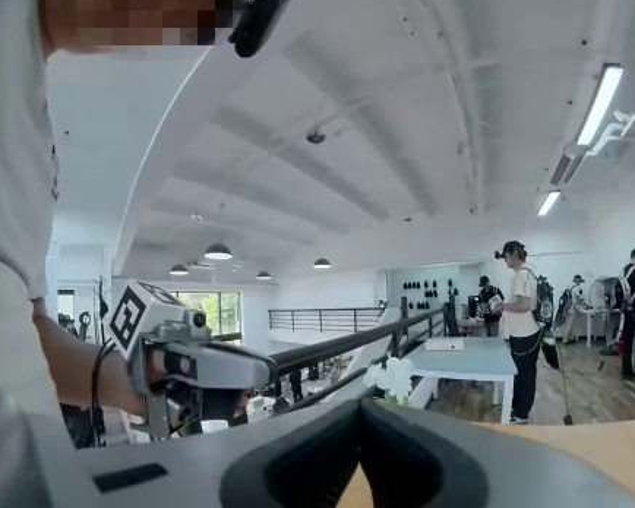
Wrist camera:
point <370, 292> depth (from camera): 629 centimeters
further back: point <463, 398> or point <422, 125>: point <422, 125>
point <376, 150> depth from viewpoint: 325 centimeters
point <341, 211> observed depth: 605 centimeters
